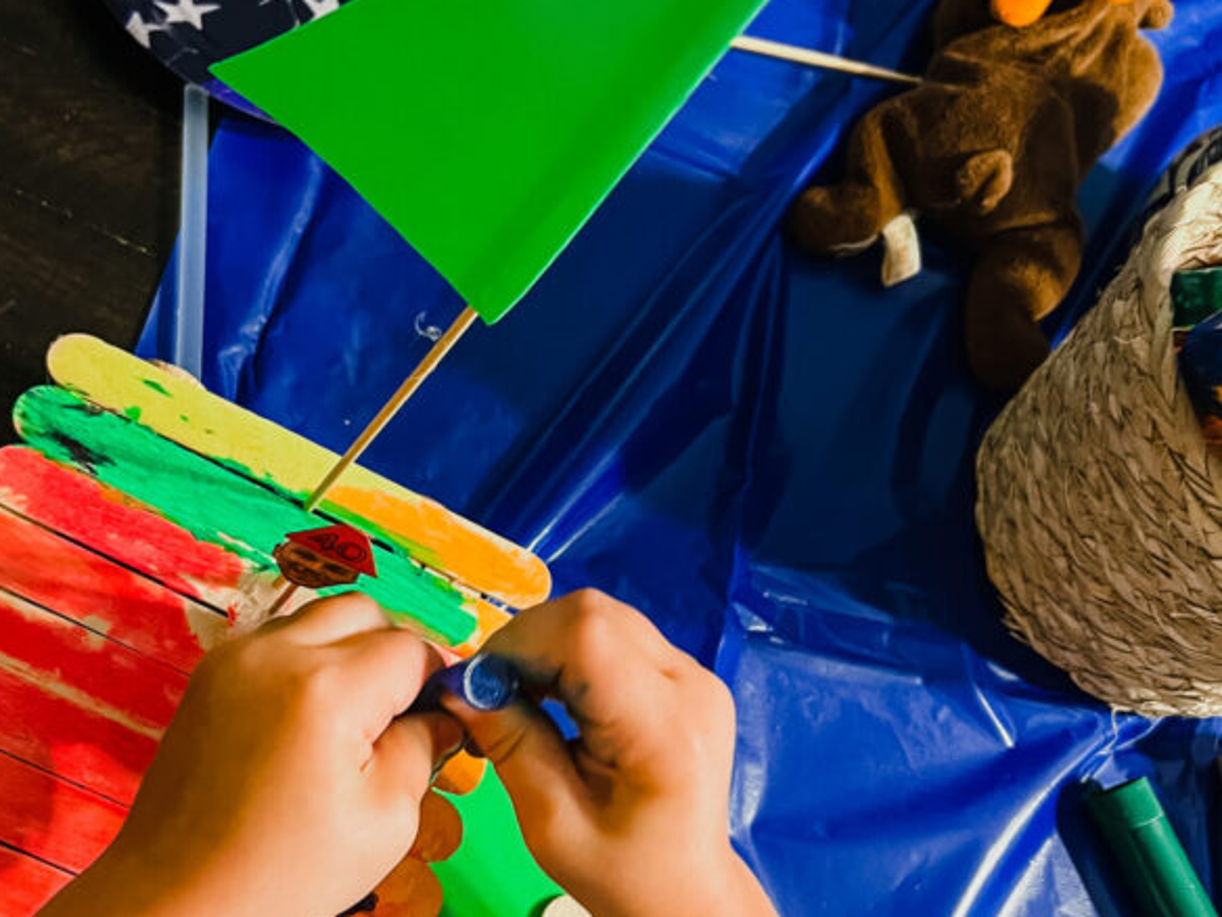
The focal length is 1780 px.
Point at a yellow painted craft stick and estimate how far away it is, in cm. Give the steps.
Pixel: (296, 465)
Edge pixels: (51, 350), (545, 589)
Span in pixels = sqrt((545 - 51)^2 + (589 - 350)^2) = 549 px
Physical span ≈ 15.8 cm
Depth = focal length * physical span / span in pixels = 1780 * 15.8 / 549 = 51.2 cm
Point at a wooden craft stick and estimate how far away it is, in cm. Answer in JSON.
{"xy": [32, 886], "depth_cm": 43.2}
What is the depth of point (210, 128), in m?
0.552
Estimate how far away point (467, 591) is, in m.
0.515
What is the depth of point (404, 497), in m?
0.525
